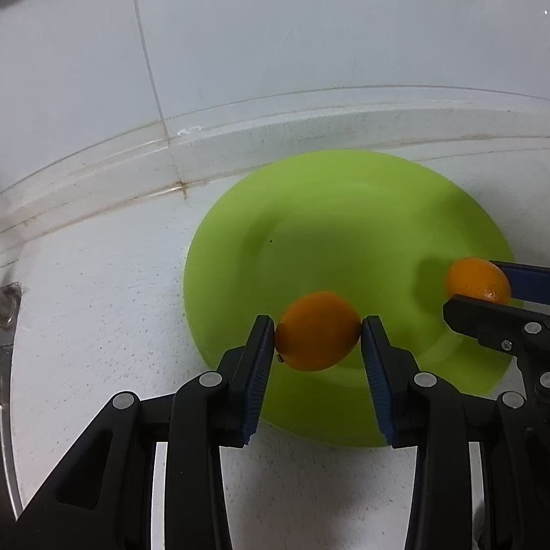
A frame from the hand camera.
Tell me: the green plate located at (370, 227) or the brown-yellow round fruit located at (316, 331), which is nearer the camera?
The closer one is the brown-yellow round fruit.
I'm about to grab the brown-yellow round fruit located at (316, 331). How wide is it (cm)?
It's about 3.4 cm across.
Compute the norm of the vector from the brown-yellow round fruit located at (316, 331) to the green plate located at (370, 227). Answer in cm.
About 11.8 cm, straight-line.
